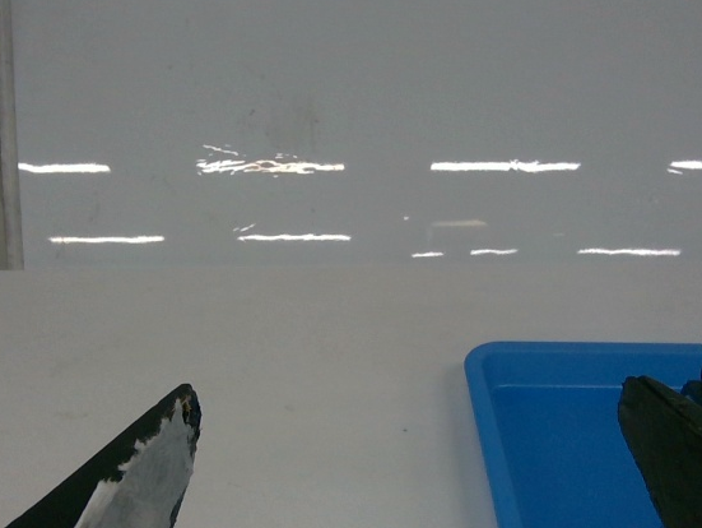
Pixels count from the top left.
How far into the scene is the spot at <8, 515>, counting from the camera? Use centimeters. 33.0 centimeters
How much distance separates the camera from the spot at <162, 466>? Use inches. 3.3 inches
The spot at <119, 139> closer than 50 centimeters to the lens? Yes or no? no
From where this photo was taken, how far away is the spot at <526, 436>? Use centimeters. 36.3 centimeters
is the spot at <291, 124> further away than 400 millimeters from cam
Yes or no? yes
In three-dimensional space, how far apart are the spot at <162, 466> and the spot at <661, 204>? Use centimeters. 68.9 centimeters
